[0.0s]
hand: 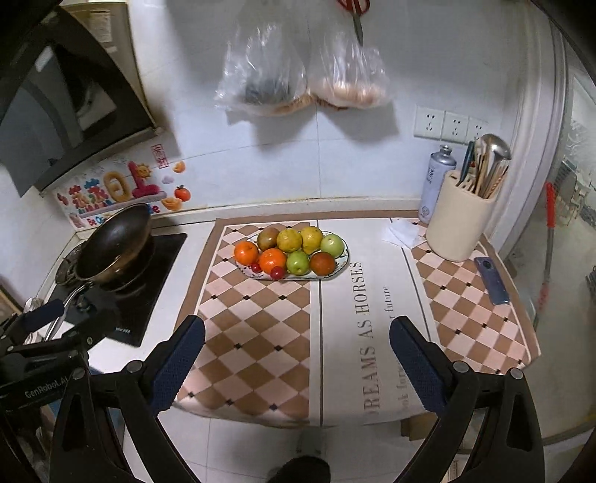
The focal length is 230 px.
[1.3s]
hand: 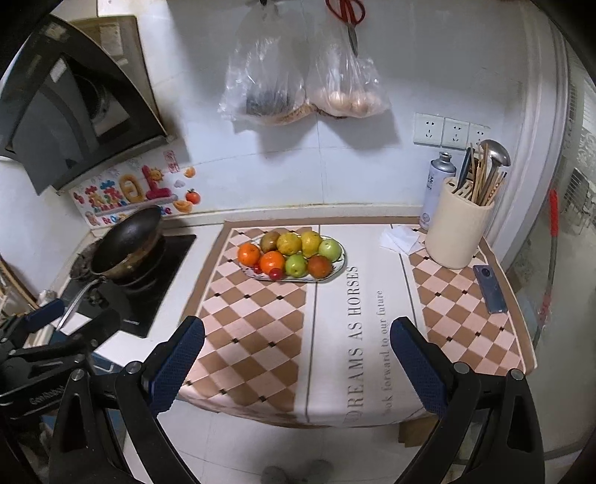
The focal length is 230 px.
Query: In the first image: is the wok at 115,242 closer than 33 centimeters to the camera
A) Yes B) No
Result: B
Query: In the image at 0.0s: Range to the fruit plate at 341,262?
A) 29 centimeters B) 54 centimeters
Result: B
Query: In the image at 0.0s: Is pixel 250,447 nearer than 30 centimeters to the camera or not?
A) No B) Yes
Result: A
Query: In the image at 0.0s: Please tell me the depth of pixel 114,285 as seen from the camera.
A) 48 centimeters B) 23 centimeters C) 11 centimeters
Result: A
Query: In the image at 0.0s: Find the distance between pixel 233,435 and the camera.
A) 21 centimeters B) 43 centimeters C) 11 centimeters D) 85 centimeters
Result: D
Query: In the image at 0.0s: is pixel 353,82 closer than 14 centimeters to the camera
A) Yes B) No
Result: B
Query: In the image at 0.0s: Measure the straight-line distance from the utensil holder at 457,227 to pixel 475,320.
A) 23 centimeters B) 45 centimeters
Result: A
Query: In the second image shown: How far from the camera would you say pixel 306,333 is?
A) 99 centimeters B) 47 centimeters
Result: B
